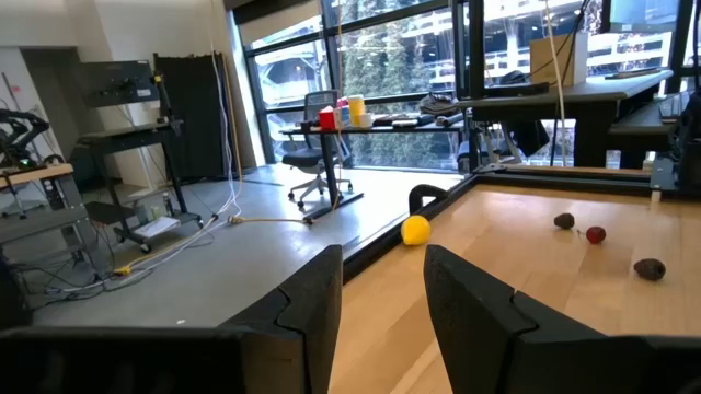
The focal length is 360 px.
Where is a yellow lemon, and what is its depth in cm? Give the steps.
Location: (414, 226)
Opposite edges: (401, 230), (429, 230)
Apparent size = 429 − 401 = 28 px
Actual size ≈ 4.2 cm
Depth = focal length × actual size / apparent size = 360 × 4.2 / 28 = 54.0 cm
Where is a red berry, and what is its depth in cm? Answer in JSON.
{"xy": [595, 233], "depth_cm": 47.5}
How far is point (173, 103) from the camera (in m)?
3.764
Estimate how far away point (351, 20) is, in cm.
350.1
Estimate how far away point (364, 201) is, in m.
2.919
